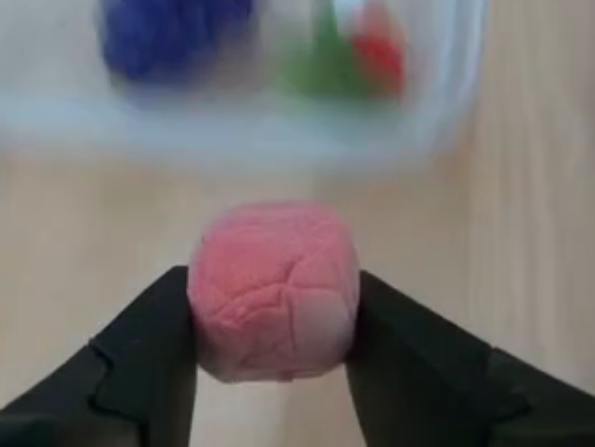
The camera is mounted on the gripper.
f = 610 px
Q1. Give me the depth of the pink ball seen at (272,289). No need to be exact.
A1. 0.09m

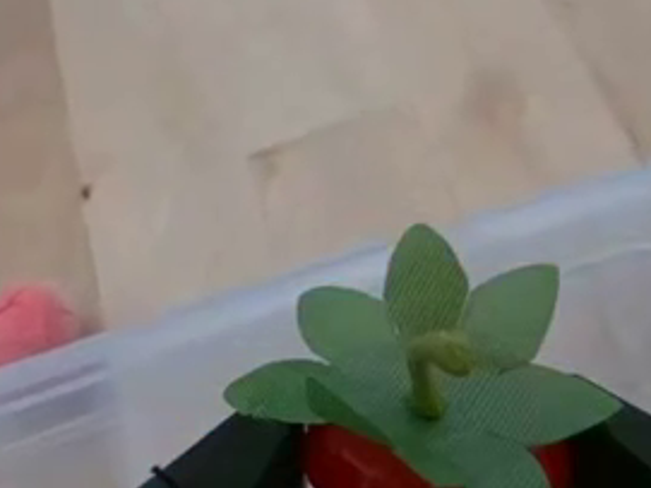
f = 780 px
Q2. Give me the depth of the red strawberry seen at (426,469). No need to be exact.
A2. 0.08m

